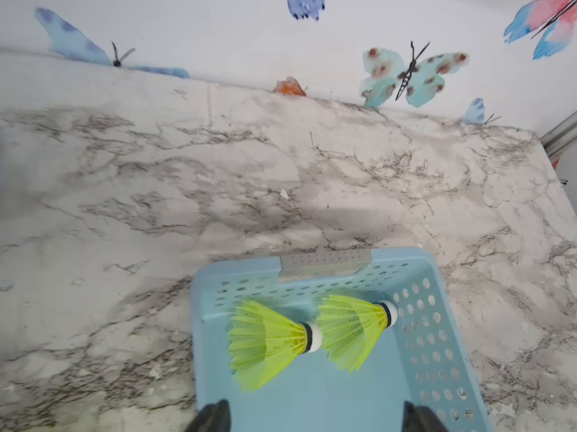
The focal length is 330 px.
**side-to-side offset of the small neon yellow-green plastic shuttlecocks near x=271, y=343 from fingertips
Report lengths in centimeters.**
3.1 to the left

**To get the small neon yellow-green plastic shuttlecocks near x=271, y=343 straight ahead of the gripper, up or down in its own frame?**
down

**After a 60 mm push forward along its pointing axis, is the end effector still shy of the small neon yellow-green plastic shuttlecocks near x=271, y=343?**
yes

